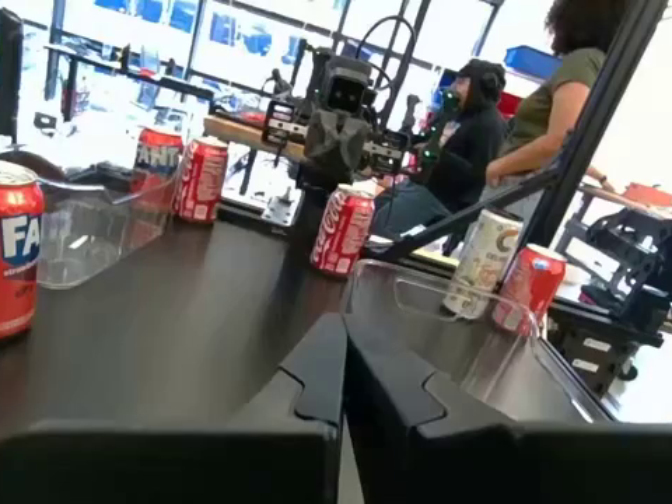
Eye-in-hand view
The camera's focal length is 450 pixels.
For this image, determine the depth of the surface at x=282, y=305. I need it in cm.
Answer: 43.8
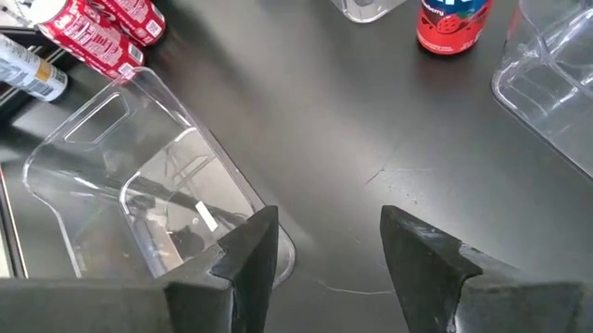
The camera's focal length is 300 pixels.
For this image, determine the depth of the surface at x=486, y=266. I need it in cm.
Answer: 6.4
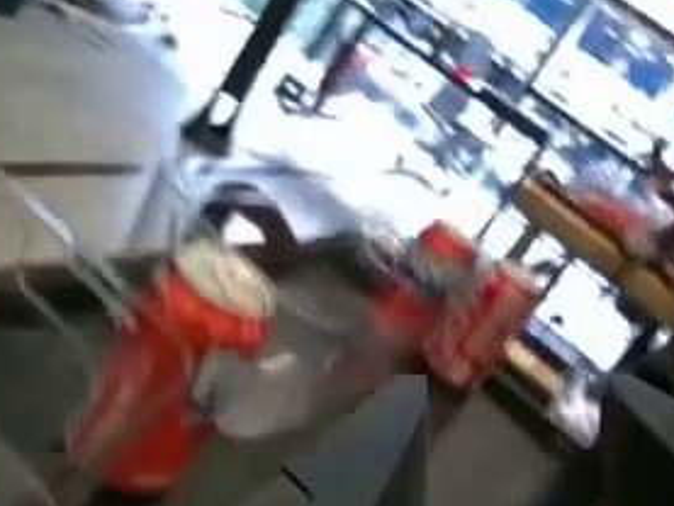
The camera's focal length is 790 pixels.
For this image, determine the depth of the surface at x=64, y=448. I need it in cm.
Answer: 42.0
